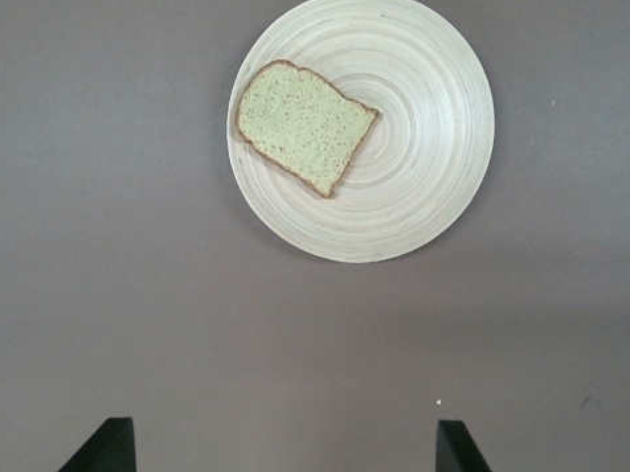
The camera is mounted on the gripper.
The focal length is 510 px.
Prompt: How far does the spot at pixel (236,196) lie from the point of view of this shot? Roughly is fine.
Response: ~0.64 meters

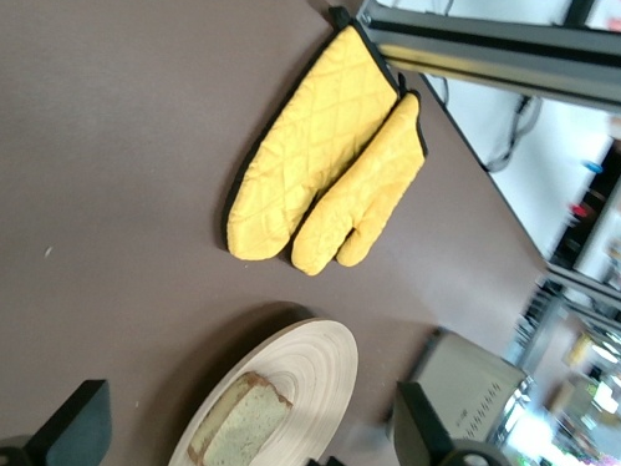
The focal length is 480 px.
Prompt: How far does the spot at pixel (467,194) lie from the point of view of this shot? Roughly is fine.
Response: ~0.81 meters

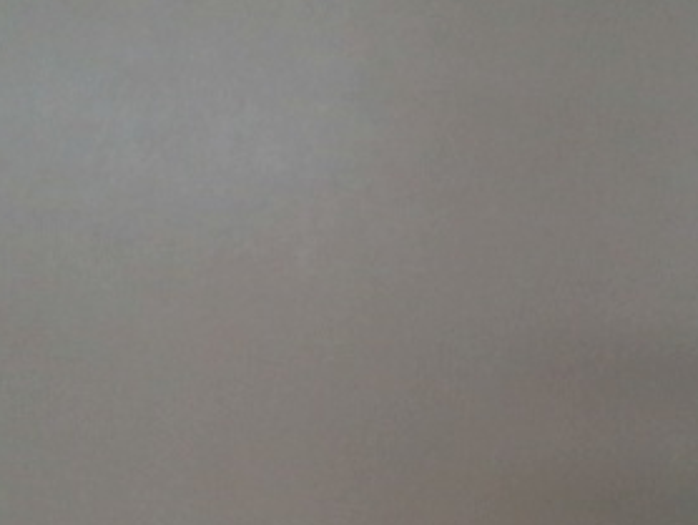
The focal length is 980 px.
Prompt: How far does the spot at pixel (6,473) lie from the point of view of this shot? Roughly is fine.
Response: ~0.69 meters

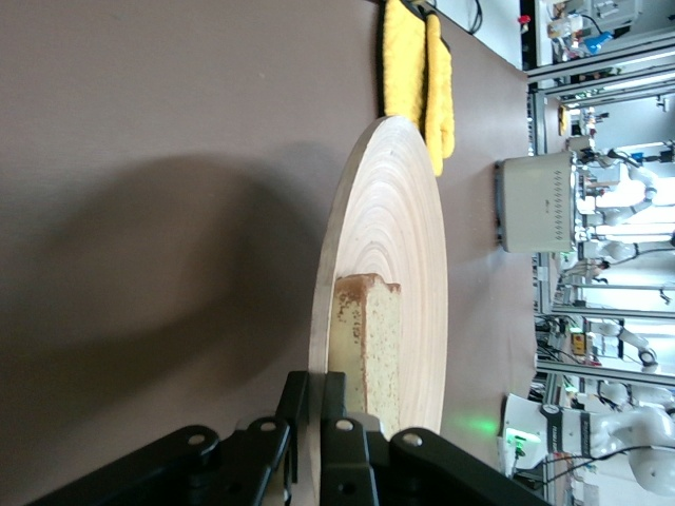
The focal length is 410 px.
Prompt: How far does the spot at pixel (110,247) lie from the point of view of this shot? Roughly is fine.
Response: ~0.22 meters

